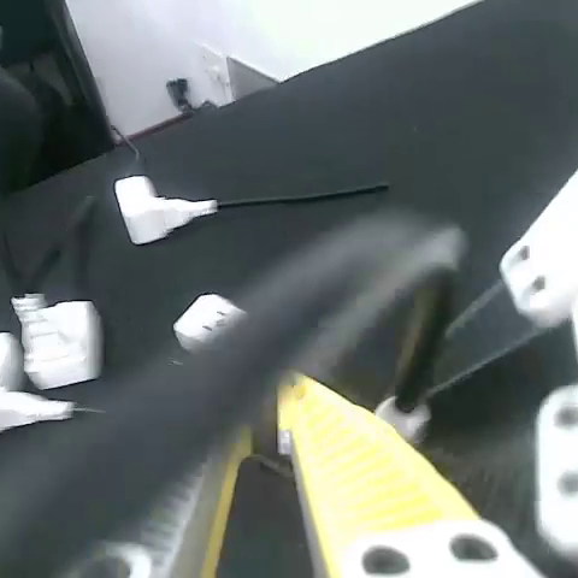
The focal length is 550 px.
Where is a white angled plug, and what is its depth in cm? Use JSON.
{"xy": [204, 319], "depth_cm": 30.8}
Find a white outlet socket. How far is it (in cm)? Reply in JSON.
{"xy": [217, 75], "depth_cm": 147.1}
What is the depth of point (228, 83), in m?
1.45
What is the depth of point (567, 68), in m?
0.47
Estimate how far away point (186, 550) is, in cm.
7.7
